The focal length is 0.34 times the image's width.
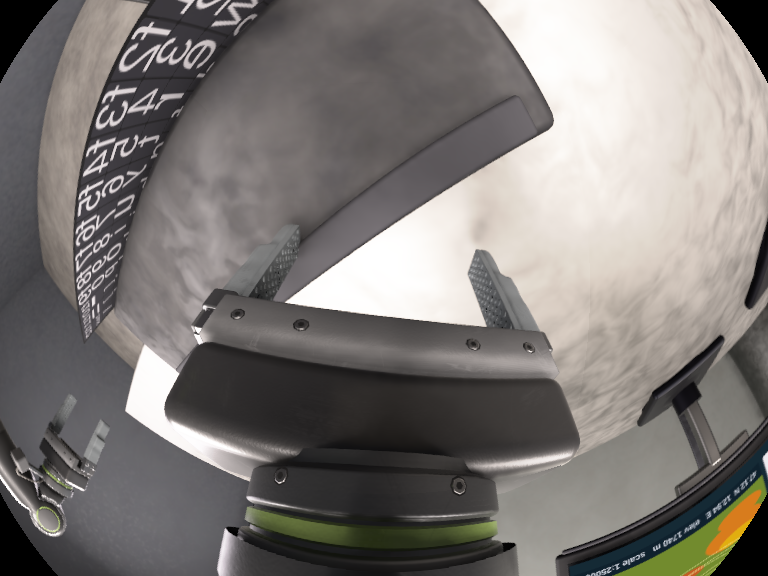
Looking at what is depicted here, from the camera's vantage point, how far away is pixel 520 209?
158 millimetres

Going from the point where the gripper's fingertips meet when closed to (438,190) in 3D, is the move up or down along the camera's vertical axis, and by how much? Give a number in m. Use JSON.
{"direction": "up", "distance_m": 0.028}

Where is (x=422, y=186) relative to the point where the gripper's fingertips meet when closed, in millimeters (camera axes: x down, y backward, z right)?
(-30, 31, 19)

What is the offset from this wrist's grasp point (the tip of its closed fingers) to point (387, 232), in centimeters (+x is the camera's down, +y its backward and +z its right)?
(-1.3, -1.2, 0.0)

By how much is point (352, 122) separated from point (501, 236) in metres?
0.12

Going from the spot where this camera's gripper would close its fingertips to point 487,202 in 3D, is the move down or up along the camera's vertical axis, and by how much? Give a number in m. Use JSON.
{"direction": "up", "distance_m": 0.032}

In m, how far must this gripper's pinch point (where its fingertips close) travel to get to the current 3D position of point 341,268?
0.05

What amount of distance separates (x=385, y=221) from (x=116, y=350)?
11.679 ft

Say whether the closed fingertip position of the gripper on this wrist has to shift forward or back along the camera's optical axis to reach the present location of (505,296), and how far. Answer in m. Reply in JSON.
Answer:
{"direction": "back", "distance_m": 0.042}

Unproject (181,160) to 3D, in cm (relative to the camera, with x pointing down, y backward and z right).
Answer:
(-8.5, -12.4, -13.5)

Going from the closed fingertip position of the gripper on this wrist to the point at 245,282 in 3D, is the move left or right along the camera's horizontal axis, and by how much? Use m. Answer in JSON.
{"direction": "left", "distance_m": 0.061}

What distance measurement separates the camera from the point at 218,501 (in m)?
1.96

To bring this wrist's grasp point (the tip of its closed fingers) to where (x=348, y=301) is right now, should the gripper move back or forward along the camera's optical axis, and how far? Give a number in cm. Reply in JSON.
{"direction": "forward", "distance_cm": 5.0}

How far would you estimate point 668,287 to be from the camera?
0.18 m

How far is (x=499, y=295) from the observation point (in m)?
0.12

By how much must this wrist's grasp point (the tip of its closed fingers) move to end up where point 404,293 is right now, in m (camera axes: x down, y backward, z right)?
(0.029, -0.043, 0.014)

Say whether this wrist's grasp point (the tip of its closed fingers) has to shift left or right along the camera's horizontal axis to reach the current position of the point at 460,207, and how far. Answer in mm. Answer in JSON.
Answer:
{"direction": "right", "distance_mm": 48}

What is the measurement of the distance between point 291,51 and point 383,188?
95 millimetres

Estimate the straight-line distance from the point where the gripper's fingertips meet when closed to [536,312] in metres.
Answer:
0.15

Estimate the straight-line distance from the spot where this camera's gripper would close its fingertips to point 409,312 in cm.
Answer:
7.3
